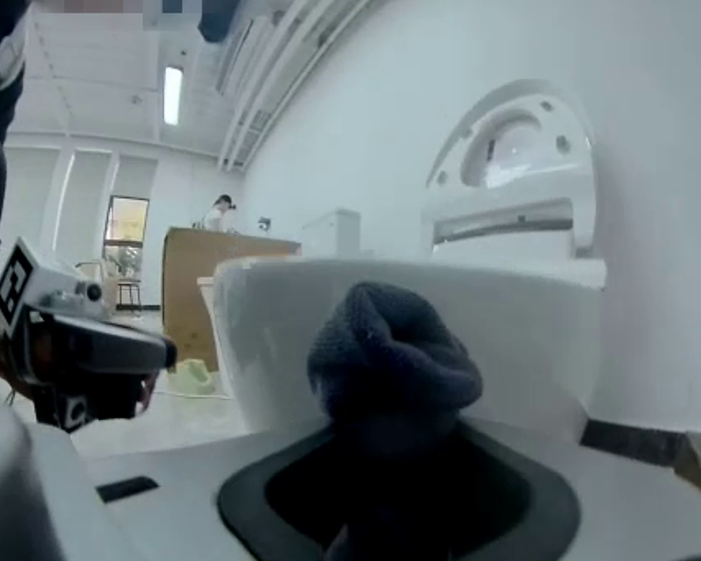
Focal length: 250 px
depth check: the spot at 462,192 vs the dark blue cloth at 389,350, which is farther spot at 462,192
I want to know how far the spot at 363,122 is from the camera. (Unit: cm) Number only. 125.4
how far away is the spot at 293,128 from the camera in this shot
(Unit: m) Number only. 2.236
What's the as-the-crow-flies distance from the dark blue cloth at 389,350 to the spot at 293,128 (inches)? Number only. 105.5
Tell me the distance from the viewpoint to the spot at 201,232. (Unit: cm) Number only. 108.1
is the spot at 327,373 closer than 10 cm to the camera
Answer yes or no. Yes
